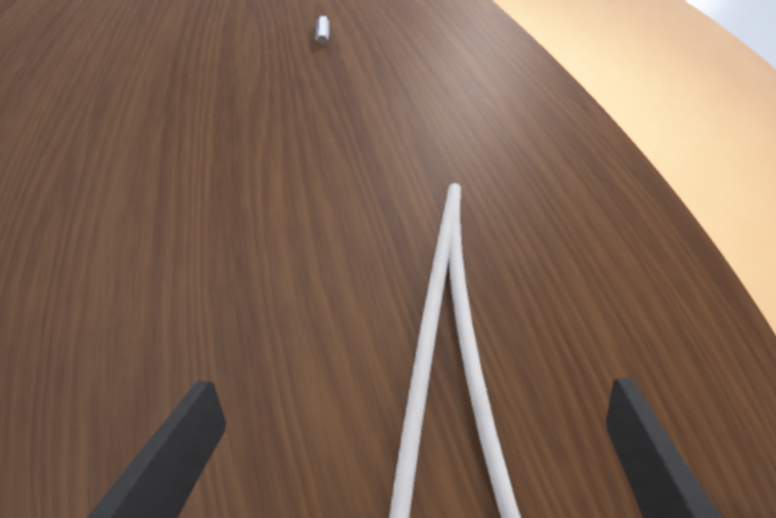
end effector tip to the driver bit near (322, 31) distance (mm): 304
the surface at (136, 117) in-plane fingertip correction (mm; use signs: + is right and up): -171, 72
fingertip-nearest of the surface at (485, 192), the surface at (214, 314): surface at (214, 314)
fingertip plane to the surface at (136, 117) (mm): 157
